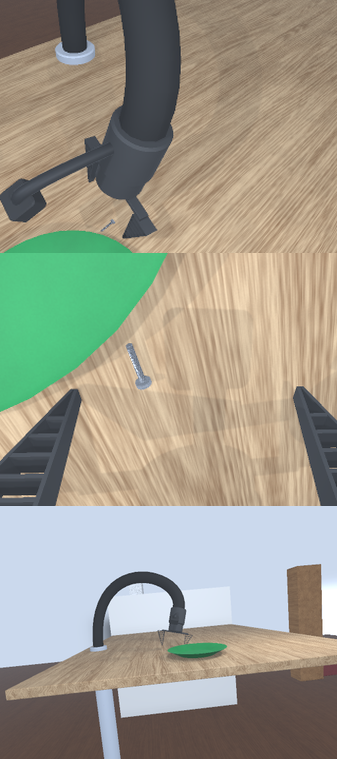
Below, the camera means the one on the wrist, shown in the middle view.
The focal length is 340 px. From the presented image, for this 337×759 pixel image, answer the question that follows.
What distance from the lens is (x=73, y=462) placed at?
7.18 inches

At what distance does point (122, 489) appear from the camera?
0.203 metres

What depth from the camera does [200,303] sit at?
0.141 m

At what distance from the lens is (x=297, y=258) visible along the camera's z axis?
0.446 feet

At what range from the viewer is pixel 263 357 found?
0.540ft

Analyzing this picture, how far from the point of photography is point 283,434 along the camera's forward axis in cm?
20.2

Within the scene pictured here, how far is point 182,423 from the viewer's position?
0.593ft
